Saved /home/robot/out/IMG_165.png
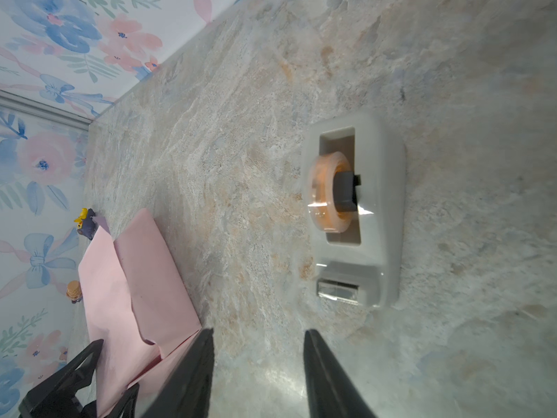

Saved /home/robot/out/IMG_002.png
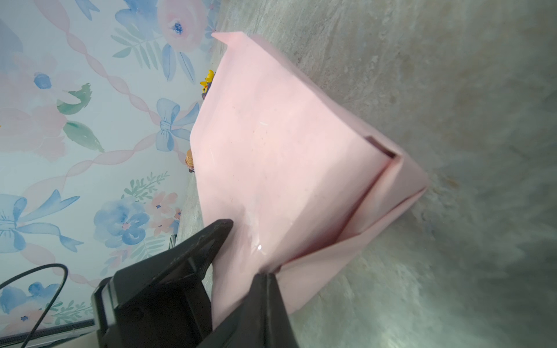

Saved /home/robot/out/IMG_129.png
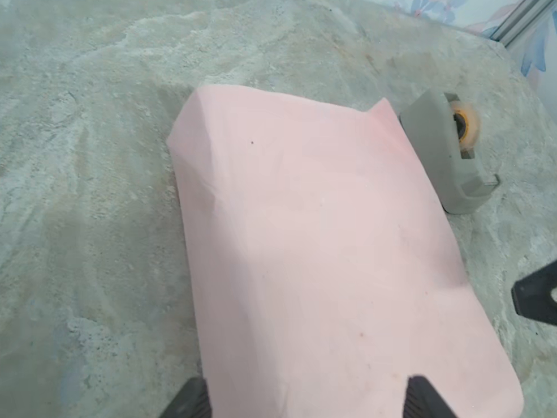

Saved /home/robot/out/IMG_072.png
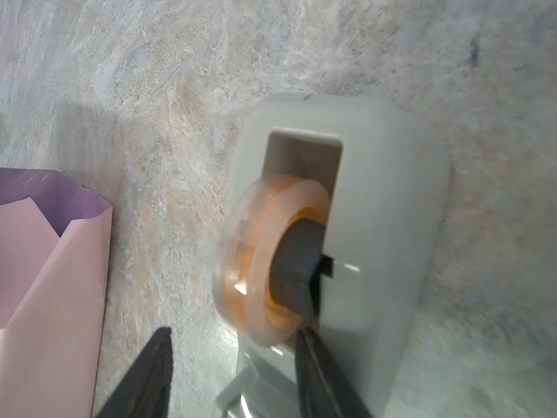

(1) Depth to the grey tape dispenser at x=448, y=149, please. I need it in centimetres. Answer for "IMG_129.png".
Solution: 37.3 cm.
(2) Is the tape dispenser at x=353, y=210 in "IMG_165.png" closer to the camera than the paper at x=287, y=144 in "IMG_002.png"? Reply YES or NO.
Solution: NO.
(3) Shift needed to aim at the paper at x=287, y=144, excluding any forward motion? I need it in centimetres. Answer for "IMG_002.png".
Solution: 1.3 cm to the right; 5.6 cm up.
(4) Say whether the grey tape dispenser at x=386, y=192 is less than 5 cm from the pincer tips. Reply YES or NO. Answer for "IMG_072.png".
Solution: NO.
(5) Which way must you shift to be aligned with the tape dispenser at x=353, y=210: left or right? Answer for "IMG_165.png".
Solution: Right.
